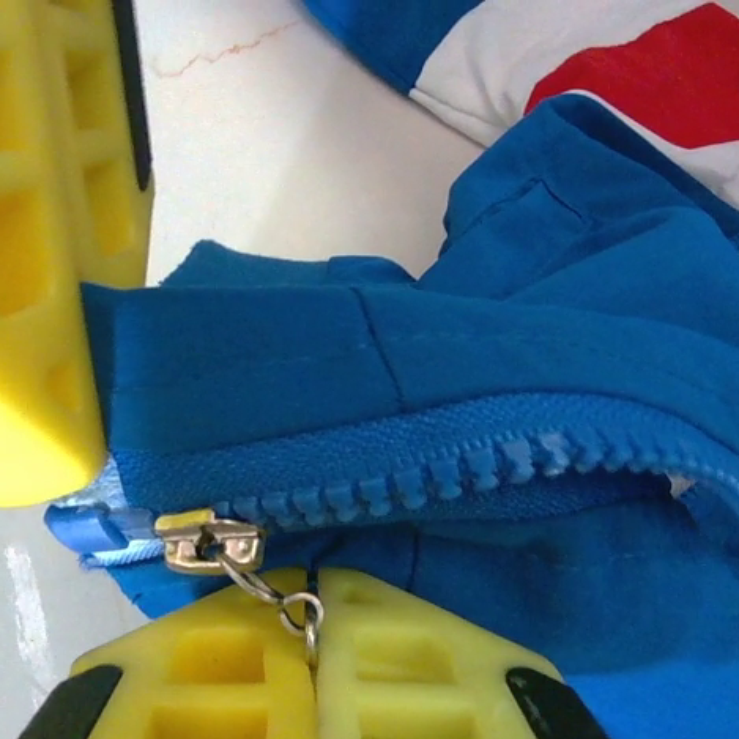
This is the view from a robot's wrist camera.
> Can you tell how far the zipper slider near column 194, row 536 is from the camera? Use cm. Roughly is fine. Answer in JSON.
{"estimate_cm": 7}
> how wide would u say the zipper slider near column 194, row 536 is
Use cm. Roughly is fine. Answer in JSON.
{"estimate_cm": 1}
